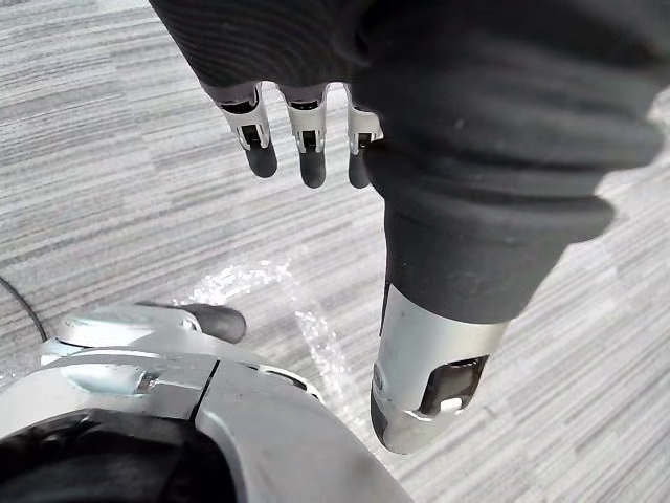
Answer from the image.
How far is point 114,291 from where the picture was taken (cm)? 54.3 cm
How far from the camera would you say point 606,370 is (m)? 0.824 m
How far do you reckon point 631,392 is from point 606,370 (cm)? 11.0 cm
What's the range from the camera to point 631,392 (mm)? 842 mm
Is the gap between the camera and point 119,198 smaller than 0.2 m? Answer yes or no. No
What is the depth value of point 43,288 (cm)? 51.9 cm
